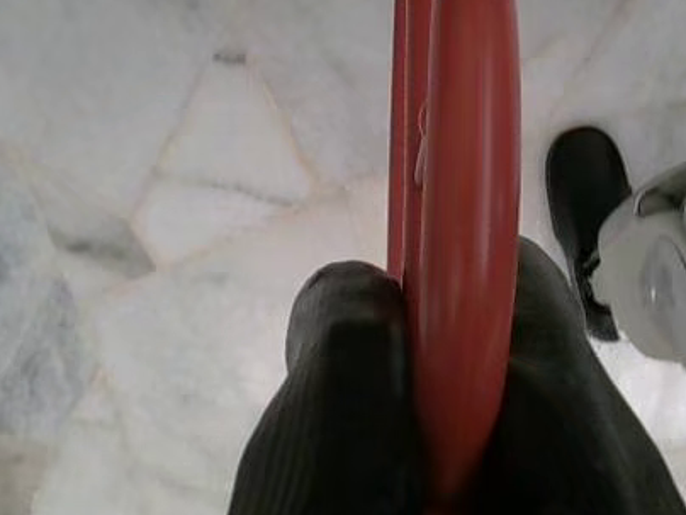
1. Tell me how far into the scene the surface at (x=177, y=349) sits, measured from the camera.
745 millimeters, roughly.
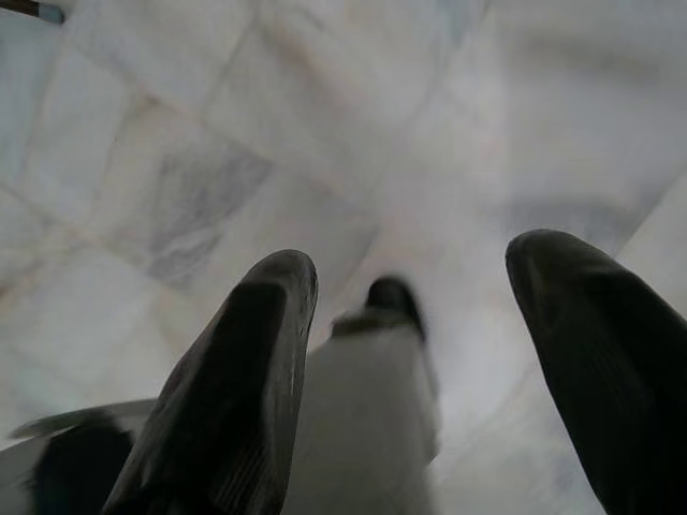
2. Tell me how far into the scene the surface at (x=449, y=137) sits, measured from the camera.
595 millimeters, roughly.
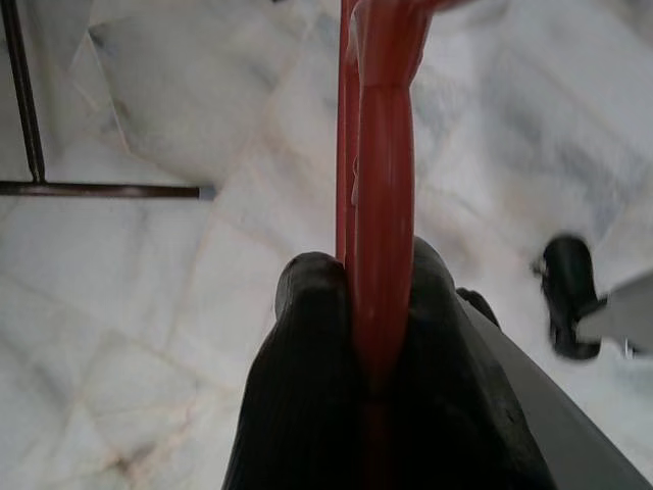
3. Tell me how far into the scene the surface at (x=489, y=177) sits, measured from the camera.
639 millimeters, roughly.
